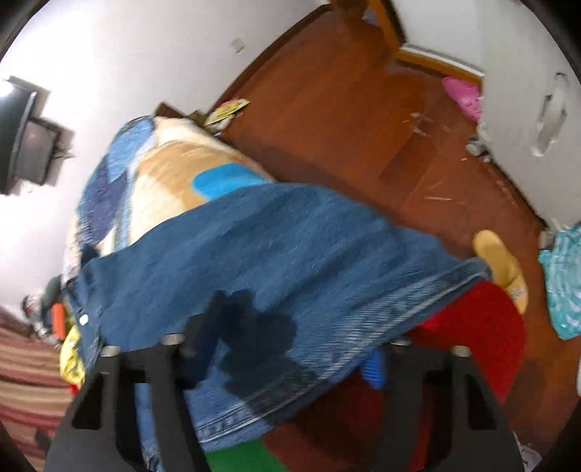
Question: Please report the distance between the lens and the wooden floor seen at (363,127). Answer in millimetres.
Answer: 669 mm

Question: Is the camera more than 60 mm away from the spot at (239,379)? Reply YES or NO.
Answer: YES

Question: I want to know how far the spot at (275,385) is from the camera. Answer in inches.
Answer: 3.1 in

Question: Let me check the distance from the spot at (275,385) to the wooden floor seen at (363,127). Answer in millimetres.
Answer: 791 mm

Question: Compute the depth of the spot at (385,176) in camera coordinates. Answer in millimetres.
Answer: 592 mm

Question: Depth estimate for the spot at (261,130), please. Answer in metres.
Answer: 0.968 m

